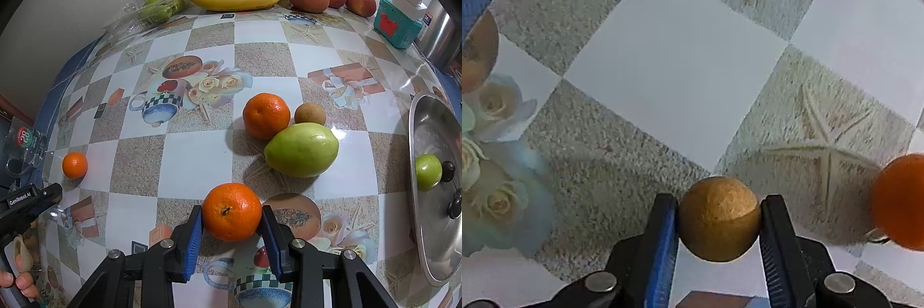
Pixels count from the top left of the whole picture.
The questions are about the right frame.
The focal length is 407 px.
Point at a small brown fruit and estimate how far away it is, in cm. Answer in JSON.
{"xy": [720, 218], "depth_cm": 11.0}
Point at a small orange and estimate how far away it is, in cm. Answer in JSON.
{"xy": [919, 202], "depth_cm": 11.8}
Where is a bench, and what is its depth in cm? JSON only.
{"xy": [708, 56], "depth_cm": 15.7}
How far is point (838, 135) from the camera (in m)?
0.15
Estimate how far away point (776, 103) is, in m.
0.16
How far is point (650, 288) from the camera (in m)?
0.08
